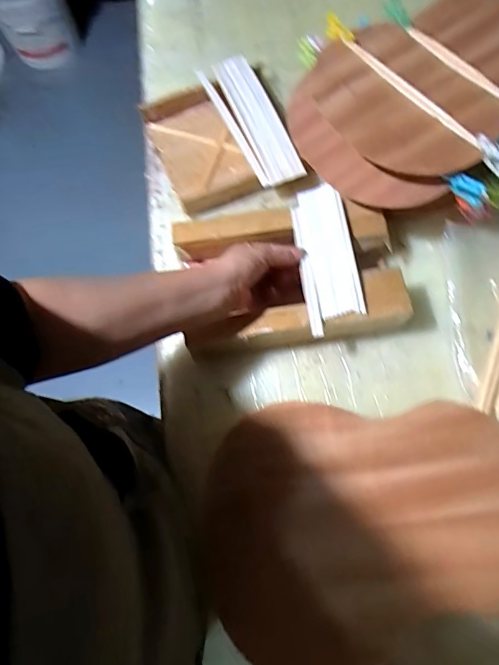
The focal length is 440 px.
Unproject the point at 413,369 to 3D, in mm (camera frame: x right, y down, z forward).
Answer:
(204, 45, 536)

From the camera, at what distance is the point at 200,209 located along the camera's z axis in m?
0.645

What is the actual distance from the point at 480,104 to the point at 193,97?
16.71 inches

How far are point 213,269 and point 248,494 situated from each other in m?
0.238

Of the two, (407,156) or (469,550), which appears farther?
(407,156)

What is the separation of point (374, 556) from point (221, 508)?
0.515 feet

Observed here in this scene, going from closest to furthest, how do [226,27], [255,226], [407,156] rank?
1. [407,156]
2. [255,226]
3. [226,27]

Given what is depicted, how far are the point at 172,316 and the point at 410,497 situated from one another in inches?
11.89

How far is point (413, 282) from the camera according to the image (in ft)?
1.944

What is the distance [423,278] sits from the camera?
59.6 centimetres

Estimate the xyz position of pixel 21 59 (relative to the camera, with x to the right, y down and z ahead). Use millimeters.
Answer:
(-1005, -1209, 1998)

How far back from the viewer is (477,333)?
53.8 cm

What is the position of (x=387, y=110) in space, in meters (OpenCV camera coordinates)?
(0.169, -0.270, 0.522)

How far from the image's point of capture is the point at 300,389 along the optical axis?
1.792 feet

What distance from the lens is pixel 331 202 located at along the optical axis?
1.823ft

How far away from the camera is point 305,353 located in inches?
22.17

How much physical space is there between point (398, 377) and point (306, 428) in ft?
0.488

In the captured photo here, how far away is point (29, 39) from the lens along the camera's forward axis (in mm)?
1832

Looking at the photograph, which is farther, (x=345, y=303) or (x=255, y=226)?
(x=255, y=226)

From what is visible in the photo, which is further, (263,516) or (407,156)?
(407,156)

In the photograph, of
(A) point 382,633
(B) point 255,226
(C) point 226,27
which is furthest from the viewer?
(C) point 226,27

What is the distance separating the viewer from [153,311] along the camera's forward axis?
439 mm

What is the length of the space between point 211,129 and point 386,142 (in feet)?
0.979
